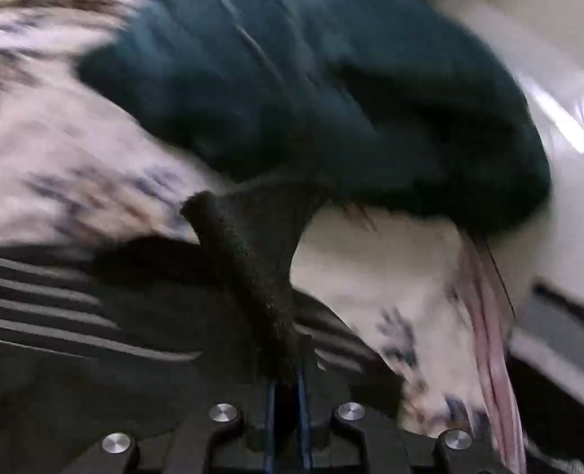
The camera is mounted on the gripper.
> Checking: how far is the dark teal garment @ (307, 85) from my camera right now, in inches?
14.1 inches
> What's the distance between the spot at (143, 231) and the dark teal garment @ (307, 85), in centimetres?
23.6 centimetres
